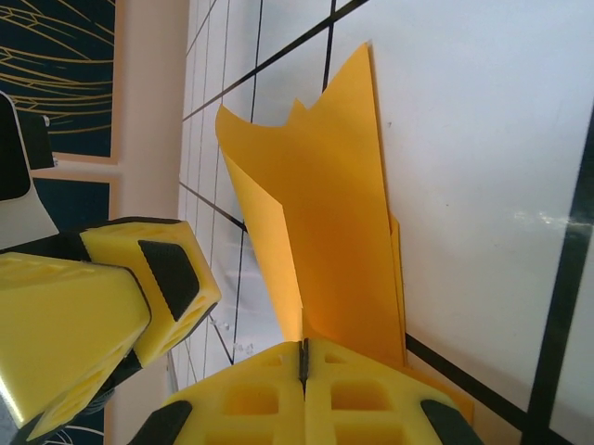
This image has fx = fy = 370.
The camera is separated from the spot at 368,277 by 4.1in.
The camera is separated from the spot at 432,369 by 3.5in.
The camera is separated from the spot at 142,403 by 28.1in.
The camera is separated from the spot at 58,158 by 22.8in.
The camera is separated from the spot at 527,167 by 2.7in.
The camera is separated from the spot at 535,287 by 2.6in.
The spot at 58,158 and the spot at 458,330 sit about 26.0in from each other.
